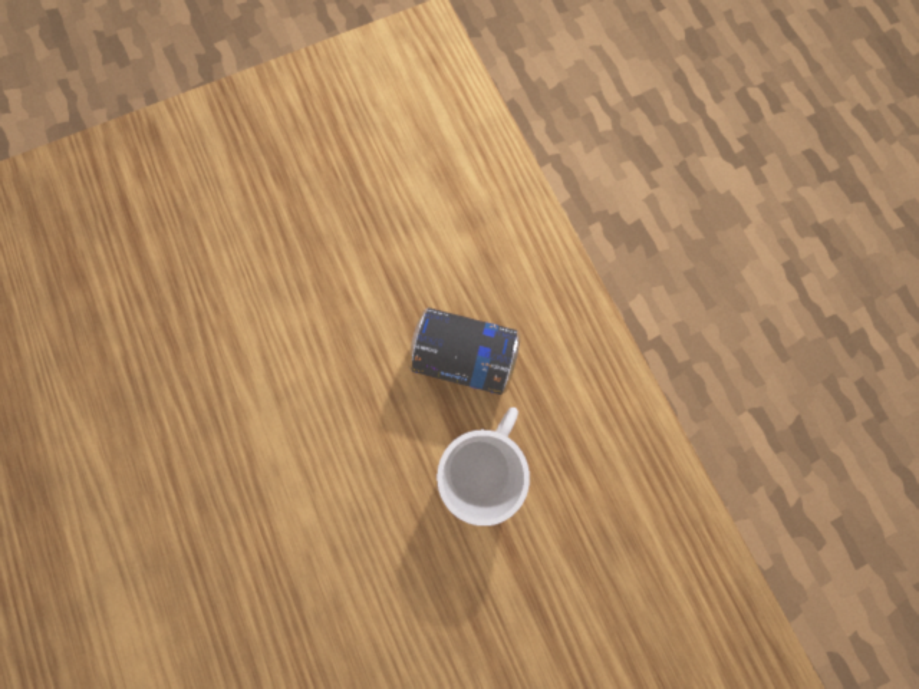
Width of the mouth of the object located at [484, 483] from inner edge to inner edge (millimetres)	79 mm
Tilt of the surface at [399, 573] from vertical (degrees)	90 deg
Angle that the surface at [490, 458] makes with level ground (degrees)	0 deg
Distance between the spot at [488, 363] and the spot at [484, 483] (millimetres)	141 mm
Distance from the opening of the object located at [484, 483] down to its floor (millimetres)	75 mm
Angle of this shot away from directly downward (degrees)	11 deg
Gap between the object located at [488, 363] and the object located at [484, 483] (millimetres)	17 mm
